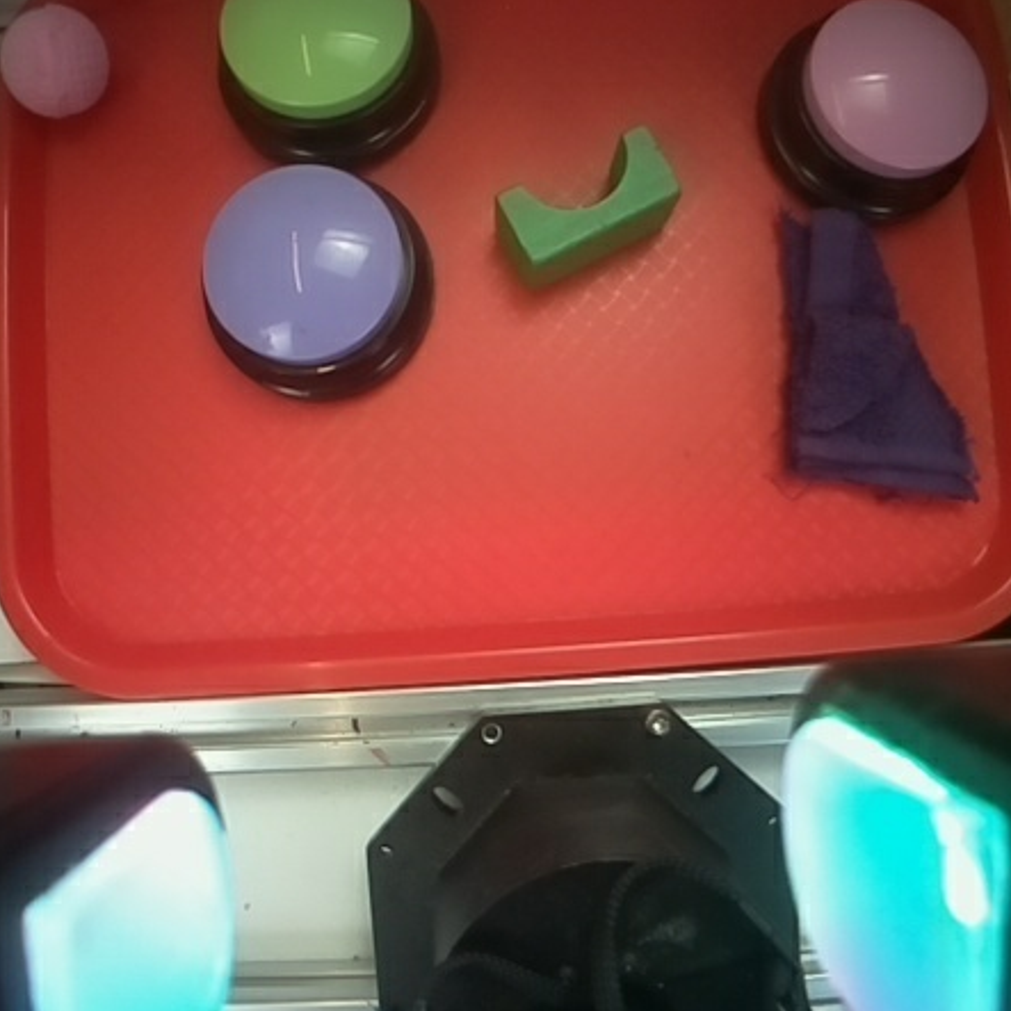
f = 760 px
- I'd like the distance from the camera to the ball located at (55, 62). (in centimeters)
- 27.2 cm
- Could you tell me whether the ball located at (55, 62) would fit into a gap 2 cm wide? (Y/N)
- N
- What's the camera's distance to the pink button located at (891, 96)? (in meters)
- 0.288 m
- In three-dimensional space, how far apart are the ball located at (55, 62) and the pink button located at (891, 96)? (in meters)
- 0.328 m
